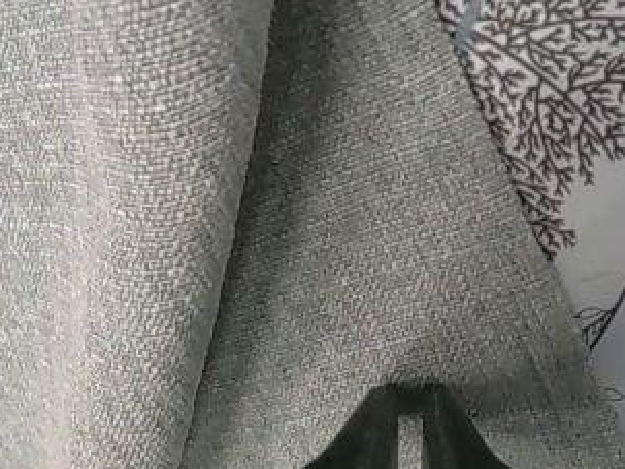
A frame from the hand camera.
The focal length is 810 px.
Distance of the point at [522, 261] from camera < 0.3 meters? yes
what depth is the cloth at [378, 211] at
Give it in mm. 131 millimeters or so.
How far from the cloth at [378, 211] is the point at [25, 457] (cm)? Somewhere around 12.6 centimeters.
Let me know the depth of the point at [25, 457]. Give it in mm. Estimated at 207 millimeters.
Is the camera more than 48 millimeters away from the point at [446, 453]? yes
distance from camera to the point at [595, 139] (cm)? The depth is 11.2 centimeters.
